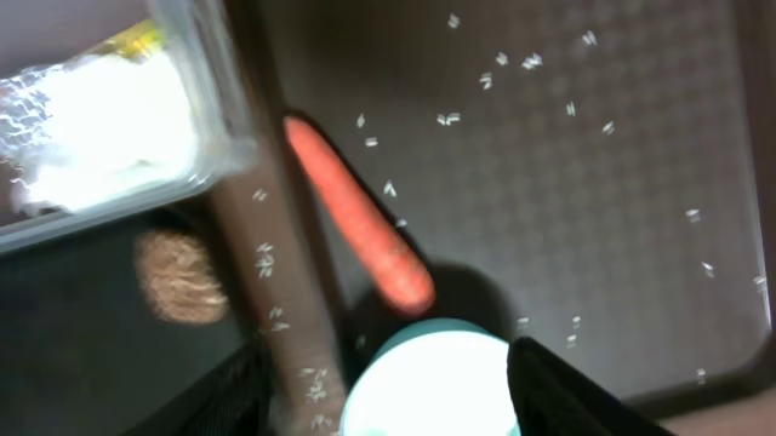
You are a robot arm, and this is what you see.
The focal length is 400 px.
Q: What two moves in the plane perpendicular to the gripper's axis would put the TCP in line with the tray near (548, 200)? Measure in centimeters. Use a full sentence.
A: Aligning the claw with the tray near (548, 200) in the gripper's frame takes 10.0 centimeters to the right and 2.7 centimeters down.
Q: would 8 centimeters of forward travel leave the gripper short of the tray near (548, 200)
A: yes
